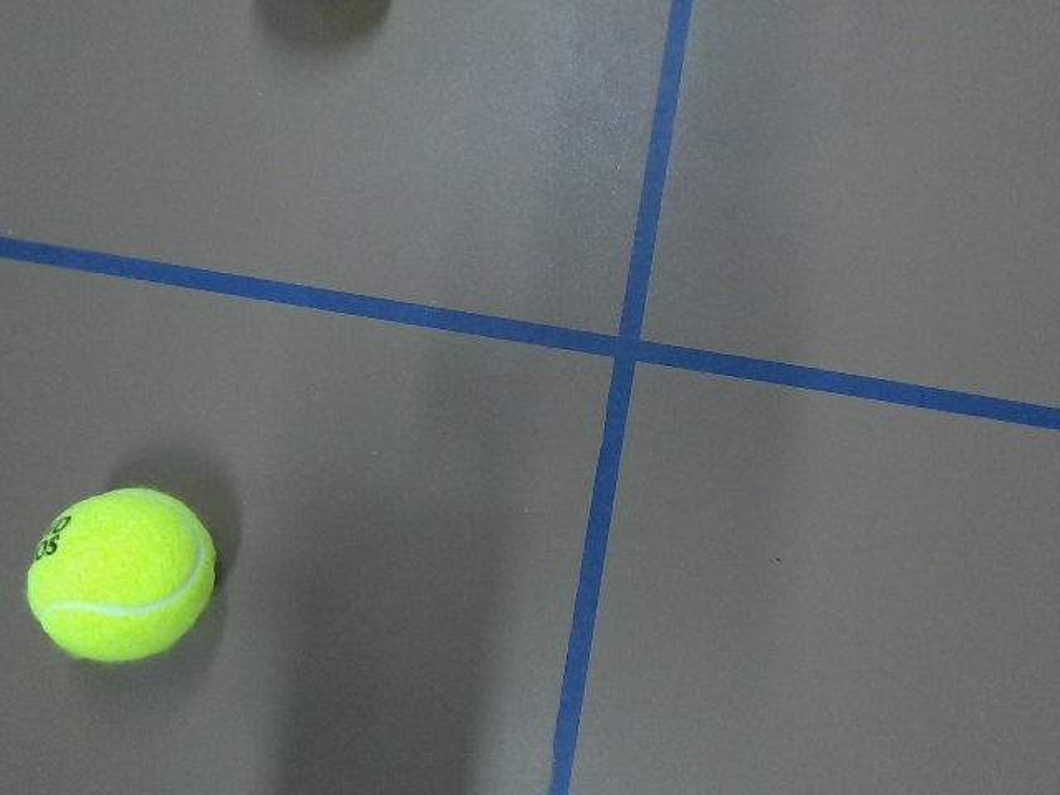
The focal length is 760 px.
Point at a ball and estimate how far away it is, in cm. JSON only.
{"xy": [120, 580], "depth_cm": 28.9}
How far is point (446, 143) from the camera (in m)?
0.37
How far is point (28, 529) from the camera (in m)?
0.35
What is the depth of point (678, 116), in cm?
37.3
